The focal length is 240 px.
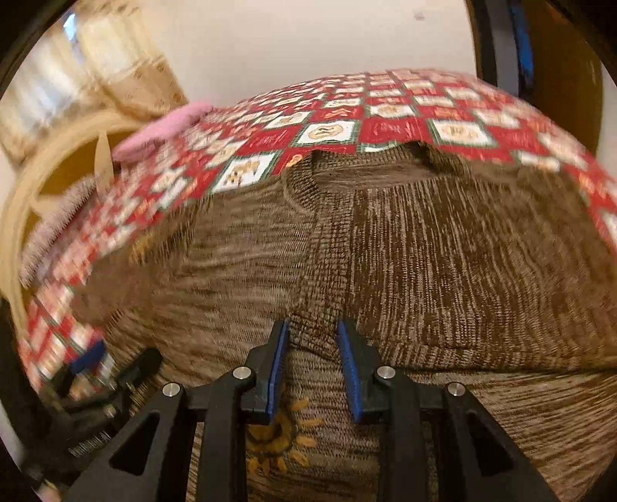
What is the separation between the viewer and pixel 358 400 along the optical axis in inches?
2.52

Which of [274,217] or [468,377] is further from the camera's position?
[274,217]

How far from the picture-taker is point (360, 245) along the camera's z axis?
15.4cm

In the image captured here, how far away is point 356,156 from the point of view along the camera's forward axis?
24.0 centimetres

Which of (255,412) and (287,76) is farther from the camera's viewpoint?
(287,76)

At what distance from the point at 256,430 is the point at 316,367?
0.153 ft

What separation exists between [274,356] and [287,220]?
0.422 ft

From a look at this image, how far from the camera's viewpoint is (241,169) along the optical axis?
30.0 cm

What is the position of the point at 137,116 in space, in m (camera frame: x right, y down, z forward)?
(-1.206, -1.042, 1.070)

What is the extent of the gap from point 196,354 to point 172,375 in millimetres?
25

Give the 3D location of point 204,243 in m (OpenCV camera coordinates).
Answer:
(-0.093, -0.019, 0.194)

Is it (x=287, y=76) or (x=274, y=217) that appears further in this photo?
(x=287, y=76)

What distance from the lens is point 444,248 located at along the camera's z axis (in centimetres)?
13.0

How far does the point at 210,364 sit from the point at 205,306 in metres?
0.044

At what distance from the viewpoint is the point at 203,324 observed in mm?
146

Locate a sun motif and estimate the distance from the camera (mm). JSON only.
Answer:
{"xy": [278, 433], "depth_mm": 94}

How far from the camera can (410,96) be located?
37.9 centimetres

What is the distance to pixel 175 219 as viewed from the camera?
236 mm
